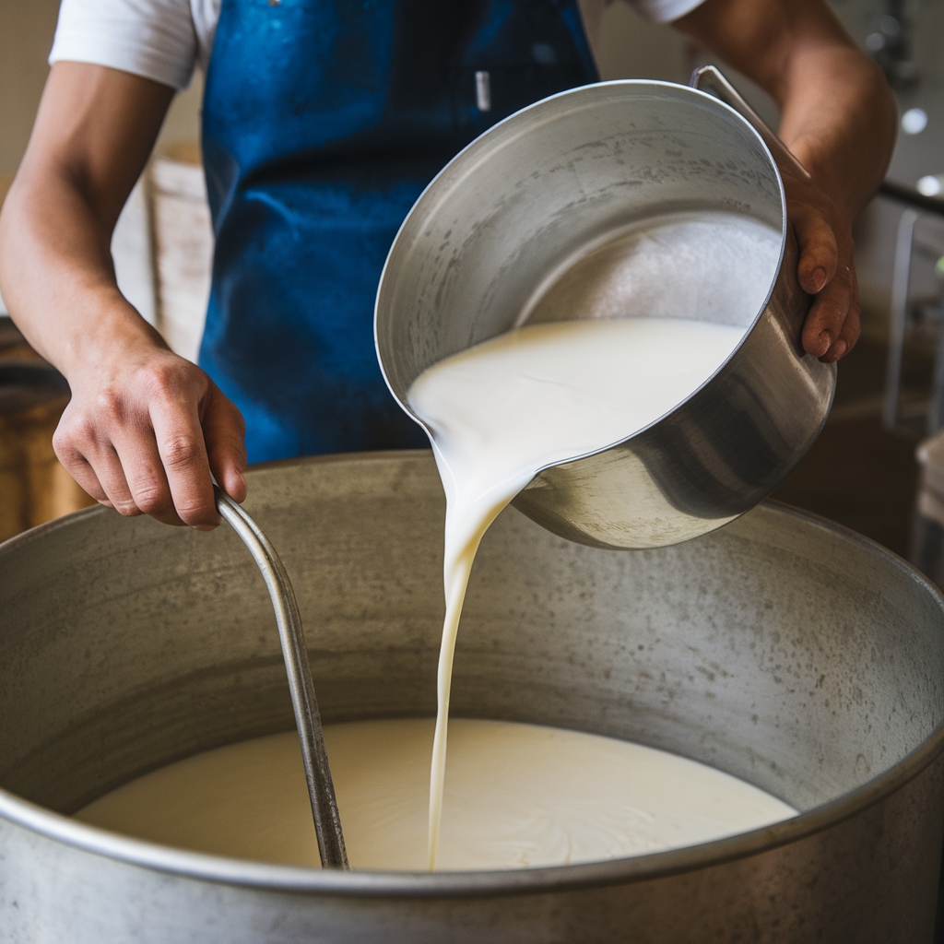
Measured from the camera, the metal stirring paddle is 89 centimetres away.
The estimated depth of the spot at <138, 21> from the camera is 114 centimetres.
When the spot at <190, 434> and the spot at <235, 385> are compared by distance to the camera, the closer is the spot at <190, 434>.
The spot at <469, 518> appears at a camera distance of 97 centimetres.
